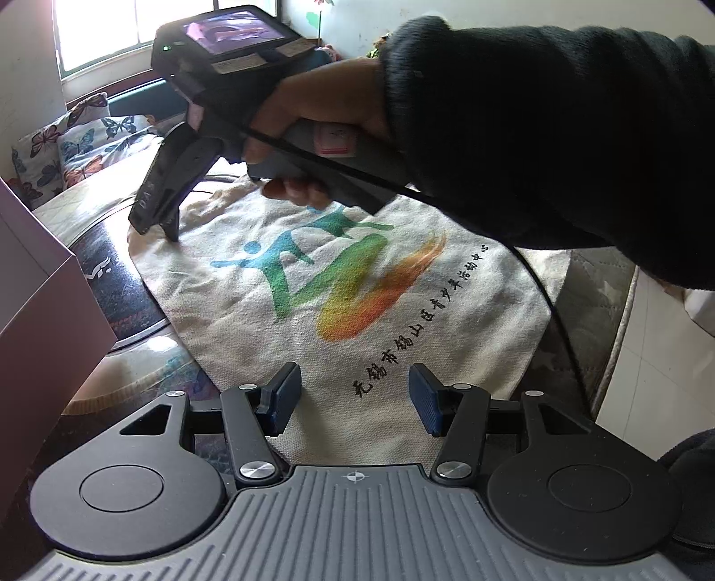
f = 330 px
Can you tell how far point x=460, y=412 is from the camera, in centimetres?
8 centimetres
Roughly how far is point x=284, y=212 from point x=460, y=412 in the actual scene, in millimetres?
229 millimetres
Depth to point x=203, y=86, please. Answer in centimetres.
12 centimetres
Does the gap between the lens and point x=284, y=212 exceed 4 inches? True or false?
true
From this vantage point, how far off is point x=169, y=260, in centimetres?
23 centimetres
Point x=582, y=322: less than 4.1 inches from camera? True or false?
false
